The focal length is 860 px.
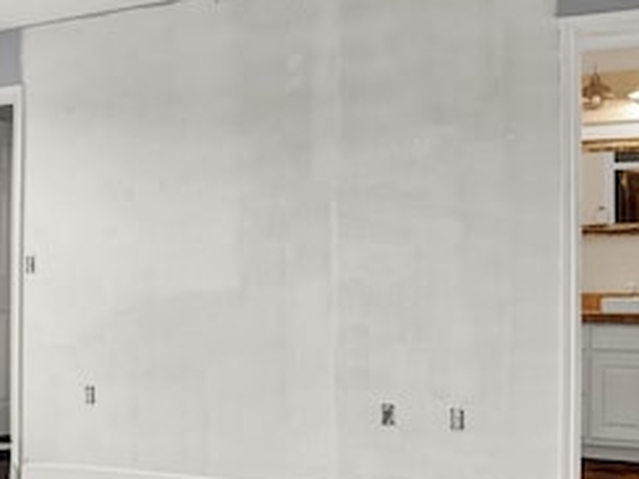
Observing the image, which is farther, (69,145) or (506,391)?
(69,145)

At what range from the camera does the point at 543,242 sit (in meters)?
3.87

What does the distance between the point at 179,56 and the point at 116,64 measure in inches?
15.3

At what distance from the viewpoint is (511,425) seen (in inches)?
152

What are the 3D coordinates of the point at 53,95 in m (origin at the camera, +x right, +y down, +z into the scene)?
(-1.50, -0.80, 4.79)

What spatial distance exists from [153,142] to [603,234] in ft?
10.9

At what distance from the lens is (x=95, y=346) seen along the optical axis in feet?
15.1

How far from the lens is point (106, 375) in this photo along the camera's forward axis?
4.56 metres

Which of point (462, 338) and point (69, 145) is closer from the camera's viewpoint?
point (462, 338)

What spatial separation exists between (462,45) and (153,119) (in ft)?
5.34

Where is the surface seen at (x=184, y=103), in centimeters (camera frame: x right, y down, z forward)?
(-71, -70, 450)

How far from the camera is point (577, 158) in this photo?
153 inches

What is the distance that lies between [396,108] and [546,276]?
1029mm

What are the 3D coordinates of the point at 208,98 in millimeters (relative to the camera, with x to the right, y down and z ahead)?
(-584, -718, 4454)

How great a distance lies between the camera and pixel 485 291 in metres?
3.93

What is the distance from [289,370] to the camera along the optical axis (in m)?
4.21

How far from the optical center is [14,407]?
472cm

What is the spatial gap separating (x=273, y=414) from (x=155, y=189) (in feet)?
4.39

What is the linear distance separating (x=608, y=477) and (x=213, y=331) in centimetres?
264

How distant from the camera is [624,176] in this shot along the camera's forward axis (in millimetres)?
6180

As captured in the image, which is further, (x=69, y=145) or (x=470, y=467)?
(x=69, y=145)
